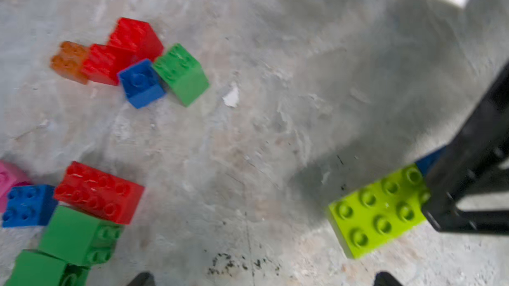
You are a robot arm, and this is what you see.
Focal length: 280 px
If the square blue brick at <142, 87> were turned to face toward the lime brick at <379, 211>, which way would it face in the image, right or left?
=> Right.
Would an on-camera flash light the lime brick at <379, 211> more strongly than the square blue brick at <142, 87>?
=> Yes.
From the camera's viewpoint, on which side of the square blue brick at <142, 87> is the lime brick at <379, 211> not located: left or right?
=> Left.
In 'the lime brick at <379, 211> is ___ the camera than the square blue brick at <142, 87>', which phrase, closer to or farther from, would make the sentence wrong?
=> Farther from.
